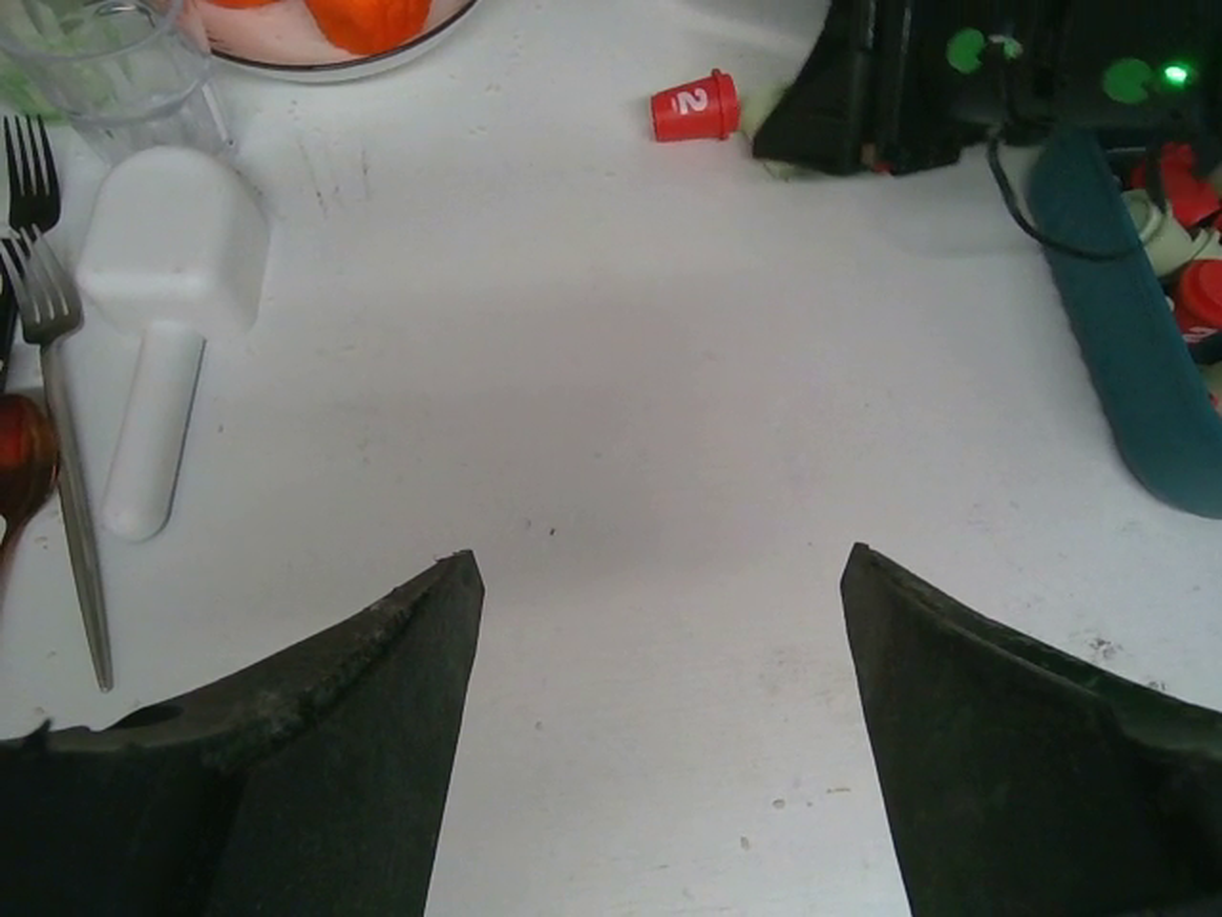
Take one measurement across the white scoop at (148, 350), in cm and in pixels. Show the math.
True size: about 16.9 cm
Edge pixels: (101, 509), (207, 156)
Size in pixels = sqrt((207 - 101)^2 + (509 - 156)^2) = 369 px
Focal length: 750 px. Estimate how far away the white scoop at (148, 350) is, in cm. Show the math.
Depth = focal length * true size / size in pixels = 750 * 16.9 / 369 = 34.3 cm
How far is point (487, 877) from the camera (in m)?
0.287
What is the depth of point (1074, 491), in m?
0.354
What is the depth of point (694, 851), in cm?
29.3
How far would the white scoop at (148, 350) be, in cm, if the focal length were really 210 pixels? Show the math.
Depth = focal length * true size / size in pixels = 210 * 16.9 / 369 = 9.6 cm
